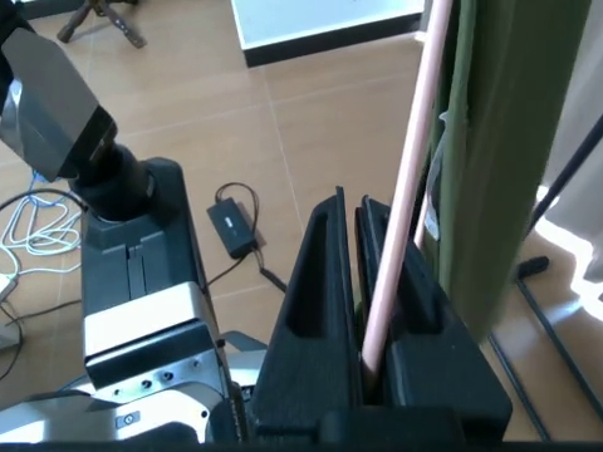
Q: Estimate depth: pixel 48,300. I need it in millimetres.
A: Roughly 1342mm
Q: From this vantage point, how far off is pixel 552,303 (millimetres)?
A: Roughly 1088mm
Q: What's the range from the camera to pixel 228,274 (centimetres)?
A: Roughly 131.6cm
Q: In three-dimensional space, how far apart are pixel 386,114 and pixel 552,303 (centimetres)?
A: Roughly 87.4cm
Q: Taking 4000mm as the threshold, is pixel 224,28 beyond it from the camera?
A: No
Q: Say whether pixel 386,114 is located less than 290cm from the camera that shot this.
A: Yes
